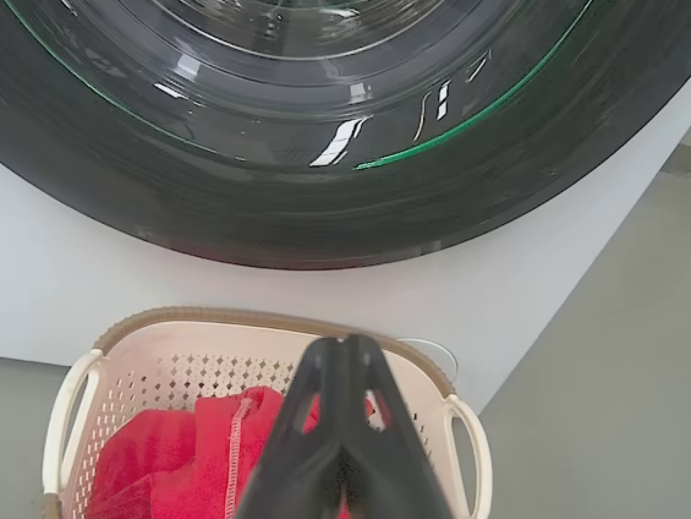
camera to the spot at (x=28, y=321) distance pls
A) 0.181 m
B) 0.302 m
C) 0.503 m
C) 0.503 m
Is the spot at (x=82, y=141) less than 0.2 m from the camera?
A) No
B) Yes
A) No
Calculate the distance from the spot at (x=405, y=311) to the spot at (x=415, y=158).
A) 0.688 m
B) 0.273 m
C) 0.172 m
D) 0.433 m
C) 0.172 m
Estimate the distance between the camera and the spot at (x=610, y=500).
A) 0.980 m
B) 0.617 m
B) 0.617 m
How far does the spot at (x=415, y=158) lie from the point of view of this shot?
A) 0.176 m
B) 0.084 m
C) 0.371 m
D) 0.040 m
C) 0.371 m
